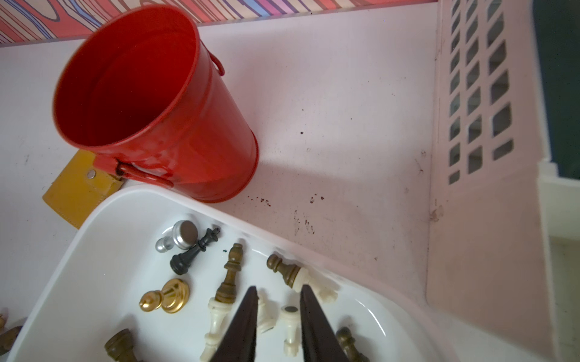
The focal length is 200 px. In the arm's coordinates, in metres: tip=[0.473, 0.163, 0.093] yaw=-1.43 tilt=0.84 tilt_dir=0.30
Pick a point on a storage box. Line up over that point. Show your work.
Storage box: at (141, 189)
Spot straight below the gripper: (296, 282)
Error right in the picture ~ -0.112 m
Error up in the picture ~ 0.061 m
Picture right, in the arm's axes = (cos(yaw), sin(yaw)) = (cos(-1.43), sin(-1.43)) = (0.140, -0.990)
Picture up, in the arm's axes = (-sin(yaw), cos(yaw)) = (0.990, 0.140)
Move = error right * picture right + error up * picture up = -0.112 * (0.140, -0.990) + 0.061 * (0.990, 0.140) = (0.045, 0.119) m
New position = tip + move = (0.473, 0.163) + (0.045, 0.119) = (0.518, 0.282) m
Distance to move = sqrt(0.045**2 + 0.119**2) = 0.127 m
Lined up before moving (within 0.02 m)? 0.127 >= 0.02, so no
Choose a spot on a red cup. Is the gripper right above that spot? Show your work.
Red cup: at (175, 131)
Spot straight below the gripper: (296, 282)
Error right in the picture ~ -0.059 m
Error up in the picture ~ 0.078 m
Picture right, in the arm's axes = (cos(yaw), sin(yaw)) = (cos(-1.43), sin(-1.43)) = (0.140, -0.990)
Picture up, in the arm's axes = (-sin(yaw), cos(yaw)) = (0.990, 0.140)
Move = error right * picture right + error up * picture up = -0.059 * (0.140, -0.990) + 0.078 * (0.990, 0.140) = (0.069, 0.069) m
New position = tip + move = (0.473, 0.163) + (0.069, 0.069) = (0.542, 0.232) m
Distance to move = sqrt(0.069**2 + 0.069**2) = 0.098 m
Lined up (within 0.02 m)? 0.098 >= 0.02, so no
